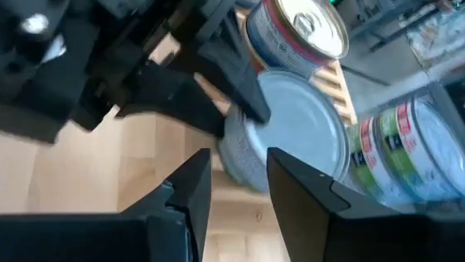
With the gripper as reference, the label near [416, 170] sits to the right.
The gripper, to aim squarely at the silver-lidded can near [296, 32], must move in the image up.
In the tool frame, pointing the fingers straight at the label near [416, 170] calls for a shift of 153 millimeters to the right and 53 millimeters down.
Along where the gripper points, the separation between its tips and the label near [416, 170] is 79 millimeters.
